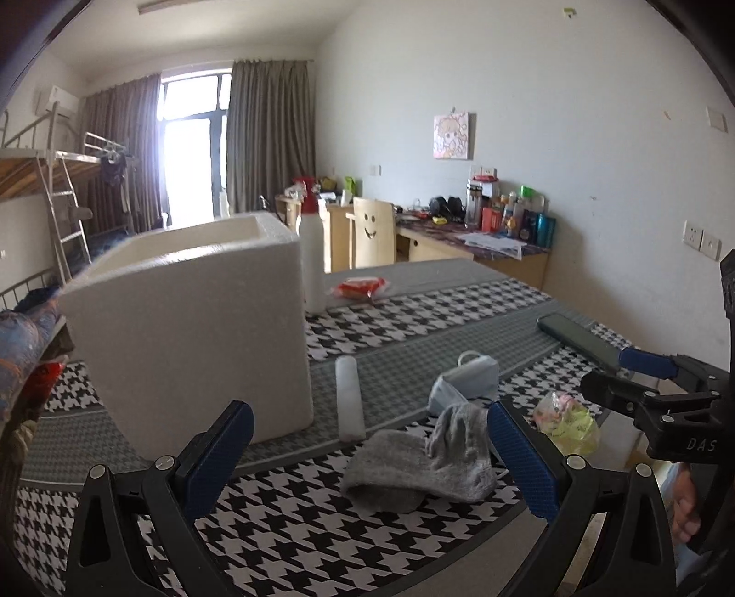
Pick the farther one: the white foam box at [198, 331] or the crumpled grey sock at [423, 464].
the crumpled grey sock
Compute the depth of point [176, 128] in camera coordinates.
92.5 inches
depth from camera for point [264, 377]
7.2 inches
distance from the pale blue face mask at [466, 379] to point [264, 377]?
6.9 inches
